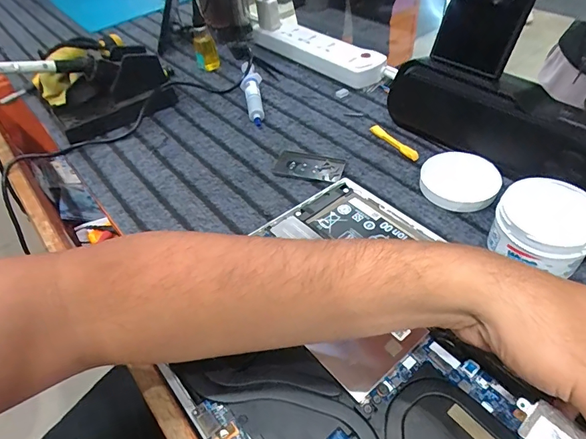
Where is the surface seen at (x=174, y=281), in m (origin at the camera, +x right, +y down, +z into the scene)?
(-0.066, 0.035, 0.226)

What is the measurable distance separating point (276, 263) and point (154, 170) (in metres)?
0.324

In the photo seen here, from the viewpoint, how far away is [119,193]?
1.563ft

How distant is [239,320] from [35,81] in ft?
2.056

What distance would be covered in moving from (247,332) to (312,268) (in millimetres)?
61

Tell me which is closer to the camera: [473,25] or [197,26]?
[473,25]

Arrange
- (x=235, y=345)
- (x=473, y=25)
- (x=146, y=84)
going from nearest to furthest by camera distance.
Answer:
(x=235, y=345), (x=473, y=25), (x=146, y=84)

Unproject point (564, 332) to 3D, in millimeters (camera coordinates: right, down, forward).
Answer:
(126, 52, 187)

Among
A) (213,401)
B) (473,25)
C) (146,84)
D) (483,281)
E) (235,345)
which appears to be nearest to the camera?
(483,281)

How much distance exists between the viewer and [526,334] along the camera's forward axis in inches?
7.60

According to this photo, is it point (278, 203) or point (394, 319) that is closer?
point (394, 319)

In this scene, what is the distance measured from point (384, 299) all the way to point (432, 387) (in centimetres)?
10.0

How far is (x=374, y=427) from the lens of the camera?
259 millimetres

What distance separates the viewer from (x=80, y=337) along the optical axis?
0.753 feet

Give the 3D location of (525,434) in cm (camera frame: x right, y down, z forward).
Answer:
(13.2, 12.2, 22.9)

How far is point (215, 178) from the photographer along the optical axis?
18.95 inches

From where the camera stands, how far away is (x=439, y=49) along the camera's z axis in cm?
45.7

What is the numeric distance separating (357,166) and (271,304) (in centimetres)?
28.2

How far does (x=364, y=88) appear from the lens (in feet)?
1.921

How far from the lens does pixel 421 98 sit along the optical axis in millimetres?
492

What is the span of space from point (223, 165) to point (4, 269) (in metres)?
0.302

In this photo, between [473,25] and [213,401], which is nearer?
[213,401]

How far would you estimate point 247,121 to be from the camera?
21.87 inches
